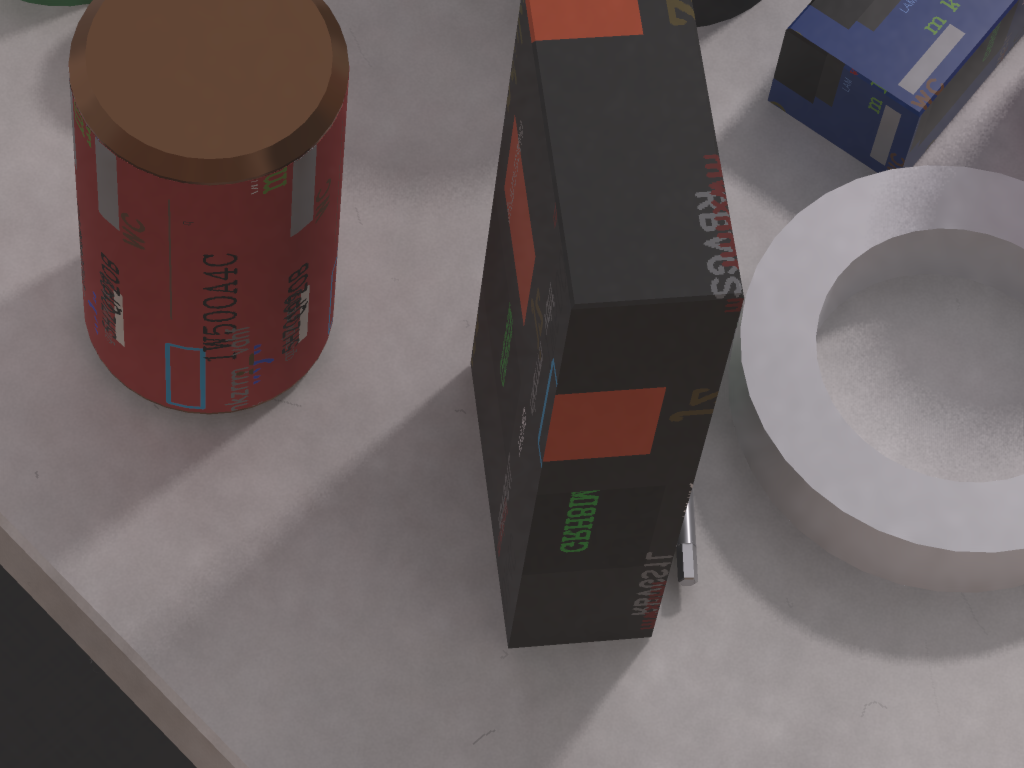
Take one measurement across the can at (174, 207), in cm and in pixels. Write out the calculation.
Physical span ≈ 6.4 cm
Endpoints: (77, 207), (340, 207)
Apparent span = 340 - 77 = 263 px
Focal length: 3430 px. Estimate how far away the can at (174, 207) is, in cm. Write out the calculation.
Depth = focal length × physical span / apparent span = 3430 × 6.4 / 263 = 83.5 cm
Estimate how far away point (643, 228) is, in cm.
73.1
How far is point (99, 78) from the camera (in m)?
0.801
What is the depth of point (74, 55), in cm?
80.7
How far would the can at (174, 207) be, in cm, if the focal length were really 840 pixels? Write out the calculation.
Depth = focal length × physical span / apparent span = 840 × 6.4 / 263 = 20.4 cm
